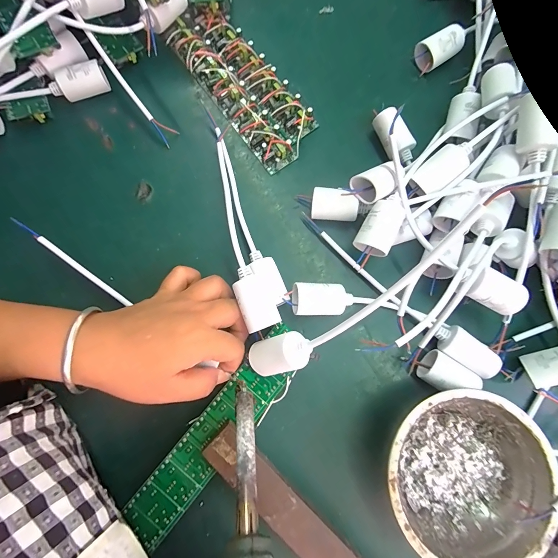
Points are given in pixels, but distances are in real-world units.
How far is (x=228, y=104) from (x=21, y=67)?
201 millimetres

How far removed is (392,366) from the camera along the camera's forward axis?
28.6 centimetres

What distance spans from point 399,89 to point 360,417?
342mm

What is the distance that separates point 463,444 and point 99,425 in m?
0.310

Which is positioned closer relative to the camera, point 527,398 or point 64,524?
point 64,524

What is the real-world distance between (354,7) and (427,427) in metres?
0.455

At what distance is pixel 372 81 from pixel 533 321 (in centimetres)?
29.3

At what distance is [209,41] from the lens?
33.1 cm

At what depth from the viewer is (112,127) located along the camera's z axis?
326 millimetres

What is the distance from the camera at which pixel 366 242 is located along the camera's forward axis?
0.264 m

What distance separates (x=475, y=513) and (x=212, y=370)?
0.814ft

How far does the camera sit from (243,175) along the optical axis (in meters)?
0.316

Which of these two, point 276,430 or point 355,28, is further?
point 355,28

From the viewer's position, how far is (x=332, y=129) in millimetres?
342

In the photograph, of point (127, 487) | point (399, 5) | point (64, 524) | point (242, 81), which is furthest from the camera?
point (399, 5)

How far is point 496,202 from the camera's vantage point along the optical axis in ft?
0.884

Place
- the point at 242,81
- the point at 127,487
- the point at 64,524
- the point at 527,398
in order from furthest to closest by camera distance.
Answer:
the point at 242,81 > the point at 527,398 > the point at 127,487 > the point at 64,524

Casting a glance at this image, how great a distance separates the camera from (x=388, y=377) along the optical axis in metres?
0.285

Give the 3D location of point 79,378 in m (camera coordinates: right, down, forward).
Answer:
(-0.131, 0.065, 0.204)

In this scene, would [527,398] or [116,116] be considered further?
[116,116]

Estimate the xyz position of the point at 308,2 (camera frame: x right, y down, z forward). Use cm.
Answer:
(3.4, -32.1, 36.2)

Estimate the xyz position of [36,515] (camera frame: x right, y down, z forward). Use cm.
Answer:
(-12.5, 12.3, 16.1)

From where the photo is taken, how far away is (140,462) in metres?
0.260
